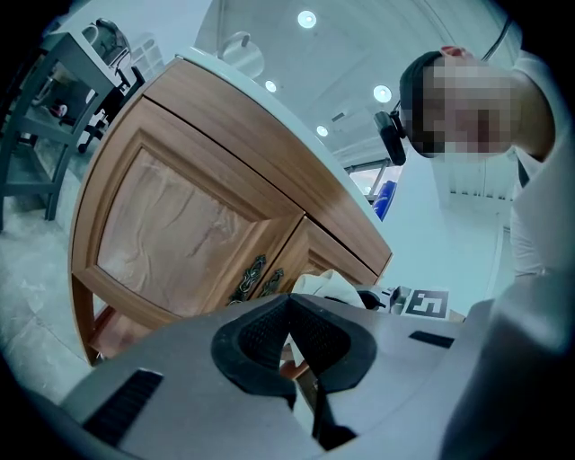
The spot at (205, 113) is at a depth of 11.6 cm.
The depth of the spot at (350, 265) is 25.2 cm.
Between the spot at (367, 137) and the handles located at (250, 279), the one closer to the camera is the handles located at (250, 279).
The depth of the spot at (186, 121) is 11.0 cm.
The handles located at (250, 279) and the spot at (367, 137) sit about 605.2 cm from each other.
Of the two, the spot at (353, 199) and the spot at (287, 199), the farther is the spot at (353, 199).
